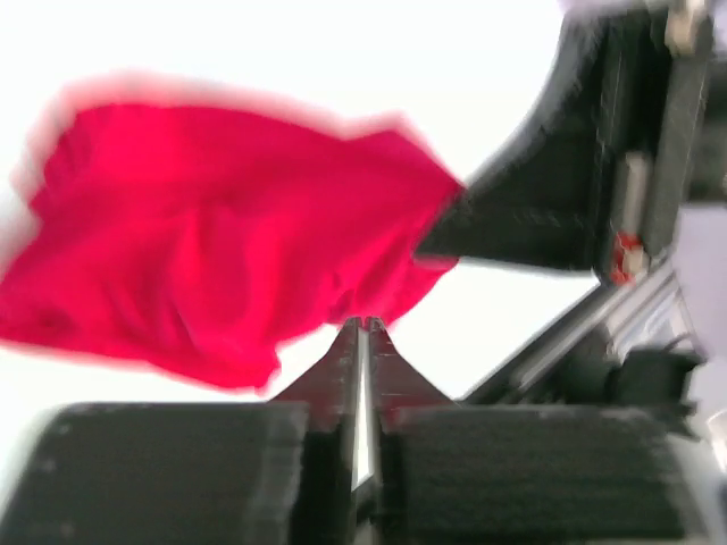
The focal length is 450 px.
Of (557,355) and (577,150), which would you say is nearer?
(577,150)

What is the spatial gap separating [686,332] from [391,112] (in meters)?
0.61

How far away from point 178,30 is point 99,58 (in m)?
0.07

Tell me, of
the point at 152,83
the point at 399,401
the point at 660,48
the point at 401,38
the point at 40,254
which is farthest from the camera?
the point at 401,38

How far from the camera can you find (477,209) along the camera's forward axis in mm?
191

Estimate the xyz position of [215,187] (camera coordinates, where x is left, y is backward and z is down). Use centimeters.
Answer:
(12.7, -36.9, -7.4)

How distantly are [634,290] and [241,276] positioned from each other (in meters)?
0.59

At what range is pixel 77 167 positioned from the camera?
32.3 cm

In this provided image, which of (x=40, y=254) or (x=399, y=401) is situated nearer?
(x=399, y=401)

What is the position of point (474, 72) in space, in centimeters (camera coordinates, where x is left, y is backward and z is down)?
(-13.4, -55.5, -25.7)

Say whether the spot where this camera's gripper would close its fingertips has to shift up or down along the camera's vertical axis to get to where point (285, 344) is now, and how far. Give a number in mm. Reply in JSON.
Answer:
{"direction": "down", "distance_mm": 40}

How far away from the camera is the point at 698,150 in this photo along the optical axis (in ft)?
0.54

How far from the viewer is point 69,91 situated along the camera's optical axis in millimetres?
330

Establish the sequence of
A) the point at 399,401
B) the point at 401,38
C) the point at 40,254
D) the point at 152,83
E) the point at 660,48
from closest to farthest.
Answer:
the point at 399,401 → the point at 660,48 → the point at 40,254 → the point at 152,83 → the point at 401,38

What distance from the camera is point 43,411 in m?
0.30

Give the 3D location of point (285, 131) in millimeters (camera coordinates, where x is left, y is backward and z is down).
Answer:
(76, -411, -135)

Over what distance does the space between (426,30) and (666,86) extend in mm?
432

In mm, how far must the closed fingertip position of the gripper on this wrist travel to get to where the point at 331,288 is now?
234

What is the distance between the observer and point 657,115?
15.9cm

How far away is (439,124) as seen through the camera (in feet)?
1.68

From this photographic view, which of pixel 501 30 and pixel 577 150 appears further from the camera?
pixel 501 30

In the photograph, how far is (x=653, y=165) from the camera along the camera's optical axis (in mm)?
165

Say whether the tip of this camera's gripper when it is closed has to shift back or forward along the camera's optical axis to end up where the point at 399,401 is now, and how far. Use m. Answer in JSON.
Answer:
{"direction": "back", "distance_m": 0.070}

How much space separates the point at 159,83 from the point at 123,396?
0.25 metres

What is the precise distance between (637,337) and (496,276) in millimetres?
289

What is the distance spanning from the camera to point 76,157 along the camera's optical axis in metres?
0.32

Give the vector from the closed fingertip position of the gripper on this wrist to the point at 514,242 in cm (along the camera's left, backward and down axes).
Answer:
(-6.5, -4.2, -3.2)
